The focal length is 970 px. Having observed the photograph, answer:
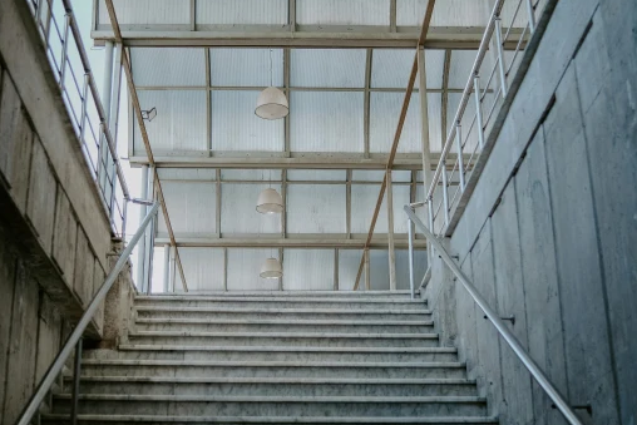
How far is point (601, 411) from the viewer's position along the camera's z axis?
5.12m

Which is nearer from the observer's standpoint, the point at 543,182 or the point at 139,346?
the point at 543,182

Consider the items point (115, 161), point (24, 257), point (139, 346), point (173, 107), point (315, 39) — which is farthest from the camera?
point (173, 107)

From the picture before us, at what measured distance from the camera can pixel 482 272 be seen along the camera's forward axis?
816 centimetres

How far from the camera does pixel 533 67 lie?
21.6 ft

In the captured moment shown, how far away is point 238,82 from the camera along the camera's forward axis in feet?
66.8

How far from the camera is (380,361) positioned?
8.58 metres

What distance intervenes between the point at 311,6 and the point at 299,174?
618 centimetres

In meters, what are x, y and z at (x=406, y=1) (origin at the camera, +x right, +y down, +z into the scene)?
(1.61, -3.84, 17.75)

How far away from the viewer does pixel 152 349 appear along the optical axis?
29.0 ft

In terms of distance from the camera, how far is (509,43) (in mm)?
16337

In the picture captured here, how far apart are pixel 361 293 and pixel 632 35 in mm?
6972

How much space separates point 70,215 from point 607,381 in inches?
183

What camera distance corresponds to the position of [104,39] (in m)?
15.4

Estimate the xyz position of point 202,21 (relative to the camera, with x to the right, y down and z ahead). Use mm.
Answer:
(-2108, -3464, 17521)

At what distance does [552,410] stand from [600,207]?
1.41 meters

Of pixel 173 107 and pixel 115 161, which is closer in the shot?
pixel 115 161

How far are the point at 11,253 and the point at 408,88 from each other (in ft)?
36.9

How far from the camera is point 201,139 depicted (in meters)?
21.0

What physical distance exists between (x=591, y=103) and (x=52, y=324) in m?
4.68

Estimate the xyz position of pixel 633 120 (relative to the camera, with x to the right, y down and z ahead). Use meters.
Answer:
(1.41, -0.41, 4.42)

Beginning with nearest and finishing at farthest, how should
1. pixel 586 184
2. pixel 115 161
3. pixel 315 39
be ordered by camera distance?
1. pixel 586 184
2. pixel 115 161
3. pixel 315 39

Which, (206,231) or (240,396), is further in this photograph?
(206,231)
